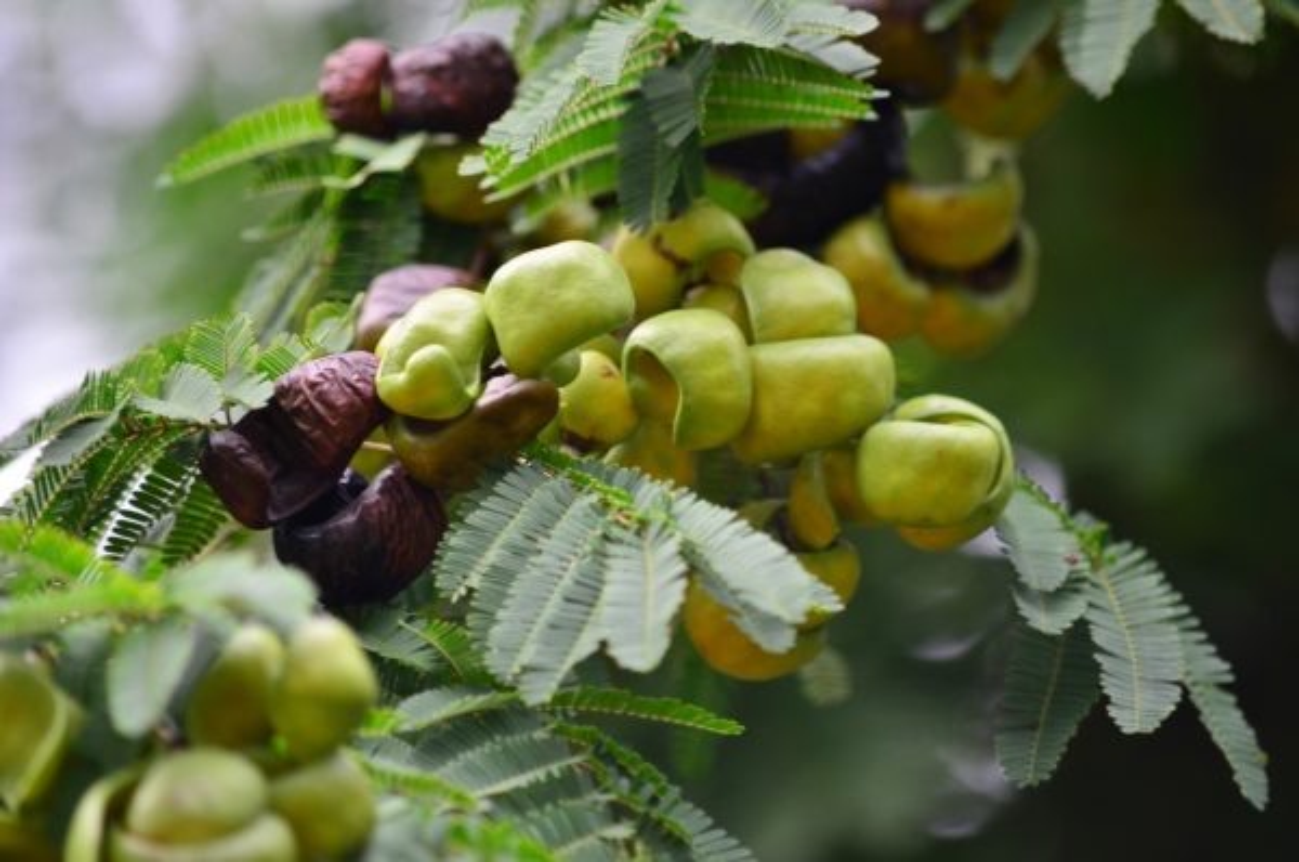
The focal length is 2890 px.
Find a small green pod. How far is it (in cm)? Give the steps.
Position in the image: (936, 471)
Endpoints: (858, 471), (1014, 471)
Size in pixels = 1014 - 858 = 156 px
Actual size ≈ 2.9 cm
Distance from the camera = focal length * actual size / size in pixels = 2890 * 2.9 / 156 = 53.7 cm
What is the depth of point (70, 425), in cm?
53.6
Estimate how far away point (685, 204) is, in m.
0.576
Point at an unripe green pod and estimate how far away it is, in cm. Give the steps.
Position in the image: (815, 395)
Endpoints: (732, 442), (890, 354)
Size in pixels = sqrt((890 - 732)^2 + (442 - 354)^2) = 181 px
Actual size ≈ 3.4 cm
Distance from the camera = focal length * actual size / size in pixels = 2890 * 3.4 / 181 = 54.3 cm
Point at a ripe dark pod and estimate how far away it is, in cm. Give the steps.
Position in the image: (295, 440)
Endpoints: (226, 505), (377, 362)
Size in pixels = sqrt((377 - 226)^2 + (505 - 362)^2) = 208 px
Actual size ≈ 3.8 cm
Distance from the camera = focal length * actual size / size in pixels = 2890 * 3.8 / 208 = 52.8 cm
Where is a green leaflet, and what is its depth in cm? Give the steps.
Position in the image: (252, 139)
Endpoints: (159, 178), (323, 111)
Size in pixels = sqrt((323 - 159)^2 + (178 - 111)^2) = 177 px
Actual size ≈ 4.0 cm
Distance from the camera = focal length * actual size / size in pixels = 2890 * 4.0 / 177 = 65.3 cm
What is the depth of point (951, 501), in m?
0.542
